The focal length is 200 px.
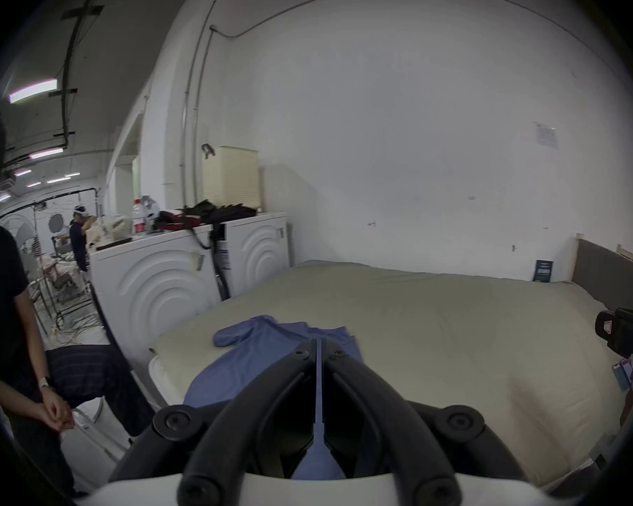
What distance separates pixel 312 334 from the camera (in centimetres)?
59.0

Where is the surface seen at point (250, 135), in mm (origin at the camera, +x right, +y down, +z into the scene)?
(-602, -1072, 1550)

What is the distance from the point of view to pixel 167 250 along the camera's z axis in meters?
0.647

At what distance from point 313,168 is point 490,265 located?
1386 millimetres

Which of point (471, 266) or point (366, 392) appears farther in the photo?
point (471, 266)

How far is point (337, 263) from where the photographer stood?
4.203ft

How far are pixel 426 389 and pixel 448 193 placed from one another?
1.088 m

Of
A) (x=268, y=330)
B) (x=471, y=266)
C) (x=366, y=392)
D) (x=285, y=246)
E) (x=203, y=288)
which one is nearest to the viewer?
(x=366, y=392)

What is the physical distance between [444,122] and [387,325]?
4.006ft

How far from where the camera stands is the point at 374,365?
1.463 ft

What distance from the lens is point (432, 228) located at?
1092mm

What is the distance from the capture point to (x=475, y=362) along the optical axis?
369mm

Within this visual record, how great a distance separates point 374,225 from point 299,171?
0.688 metres

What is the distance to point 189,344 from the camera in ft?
1.692

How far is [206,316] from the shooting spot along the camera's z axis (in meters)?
0.687

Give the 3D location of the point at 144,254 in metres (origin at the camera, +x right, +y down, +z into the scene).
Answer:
(-0.635, 0.004, 0.557)

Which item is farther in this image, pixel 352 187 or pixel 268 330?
pixel 352 187
